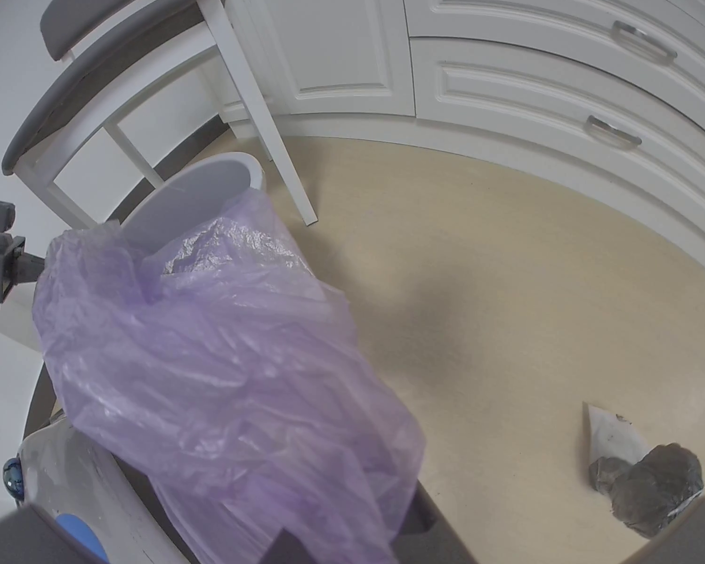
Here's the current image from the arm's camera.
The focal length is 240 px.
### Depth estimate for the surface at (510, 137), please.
41.9 cm

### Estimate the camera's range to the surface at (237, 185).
23.2 cm

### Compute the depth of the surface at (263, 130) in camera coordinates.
32.9 cm

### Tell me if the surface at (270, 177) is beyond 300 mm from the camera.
yes

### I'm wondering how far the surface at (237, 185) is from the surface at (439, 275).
30.2 cm

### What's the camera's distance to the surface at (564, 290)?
30.6 cm

